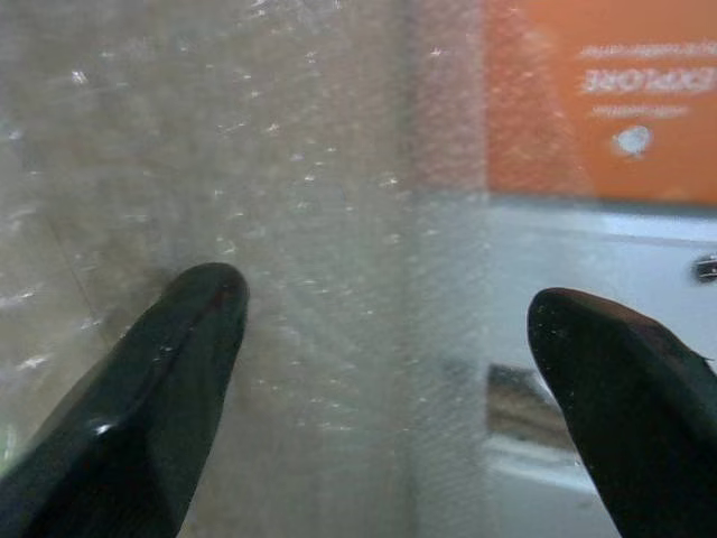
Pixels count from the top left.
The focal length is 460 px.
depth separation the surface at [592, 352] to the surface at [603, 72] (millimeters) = 156
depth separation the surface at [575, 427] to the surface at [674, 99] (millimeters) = 152
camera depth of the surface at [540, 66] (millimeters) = 234
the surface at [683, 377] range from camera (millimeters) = 62
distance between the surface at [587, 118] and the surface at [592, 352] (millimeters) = 210
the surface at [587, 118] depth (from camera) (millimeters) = 245
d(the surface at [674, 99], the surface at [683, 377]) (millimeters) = 236
